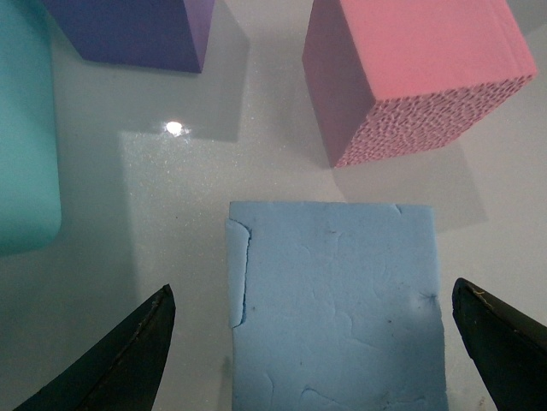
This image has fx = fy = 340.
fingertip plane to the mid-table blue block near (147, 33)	89 millimetres
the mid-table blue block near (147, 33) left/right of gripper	Left
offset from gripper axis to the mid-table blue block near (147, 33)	Left by 64 millimetres, up by 62 millimetres
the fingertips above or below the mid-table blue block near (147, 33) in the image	Below
